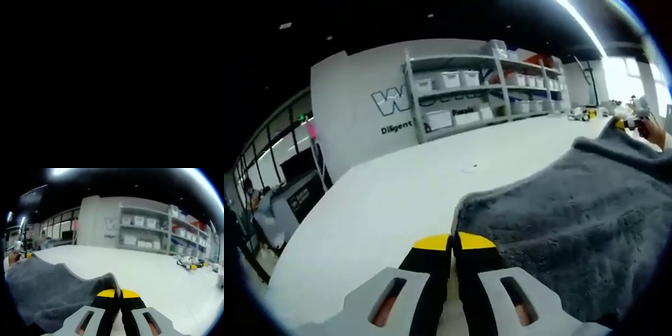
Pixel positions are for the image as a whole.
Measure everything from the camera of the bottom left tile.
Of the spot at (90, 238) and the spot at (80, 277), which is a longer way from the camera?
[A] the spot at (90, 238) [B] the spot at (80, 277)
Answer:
[A]
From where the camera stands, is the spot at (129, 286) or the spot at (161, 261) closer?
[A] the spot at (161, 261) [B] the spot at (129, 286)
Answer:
[B]
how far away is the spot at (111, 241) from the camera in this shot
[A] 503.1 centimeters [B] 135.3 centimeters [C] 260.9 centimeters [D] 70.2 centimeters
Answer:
[C]
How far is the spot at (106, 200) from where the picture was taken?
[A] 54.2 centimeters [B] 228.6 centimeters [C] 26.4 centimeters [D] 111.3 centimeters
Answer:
[B]
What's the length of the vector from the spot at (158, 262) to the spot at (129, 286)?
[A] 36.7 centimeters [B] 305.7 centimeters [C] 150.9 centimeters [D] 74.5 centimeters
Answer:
[A]
